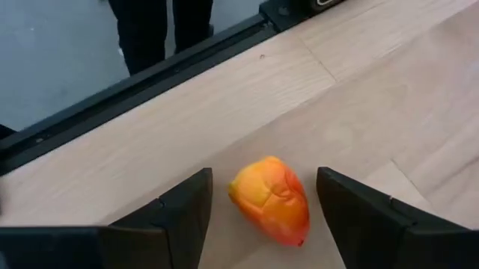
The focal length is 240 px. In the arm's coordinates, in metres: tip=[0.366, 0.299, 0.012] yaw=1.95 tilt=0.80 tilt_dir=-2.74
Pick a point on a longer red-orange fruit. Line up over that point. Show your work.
Longer red-orange fruit: pixel (266, 190)
Going straight down, the gripper lands at: (263, 177)
Gap right in the picture ≈ -0.001 m
Gap up in the picture ≈ -0.010 m
Picture right, in the arm's axes = (cos(yaw), sin(yaw)) = (cos(1.95), sin(1.95)) = (-0.370, 0.929)
Picture up, in the arm's axes = (-sin(yaw), cos(yaw)) = (-0.929, -0.370)
Move = gap right × picture right + gap up × picture up = -0.001 × (-0.370, 0.929) + (-0.010) × (-0.929, -0.370) = (0.010, 0.003) m
New position = tip + move = (0.366, 0.299) + (0.010, 0.003) = (0.376, 0.302) m
Distance to move = √(0.010² + 0.003²) = 0.010 m
Lined up before the move (within 0.02 m)? 0.010 < 0.02, so yes
